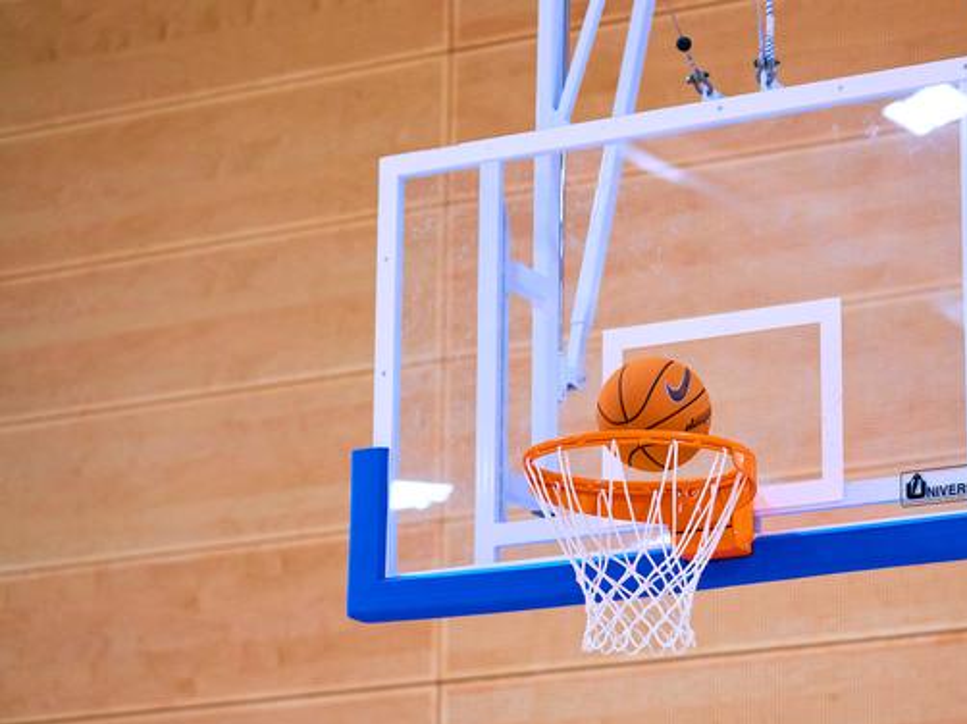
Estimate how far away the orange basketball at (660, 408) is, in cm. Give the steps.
Edges: (653, 355), (653, 472)
Physical span ≈ 24.6 cm
Apparent span = 472 - 355 = 117 px
Focal length ≈ 2260 px
Distance from the camera = focal length * physical span / apparent span = 2260 * 24.6 / 117 = 475.2 cm
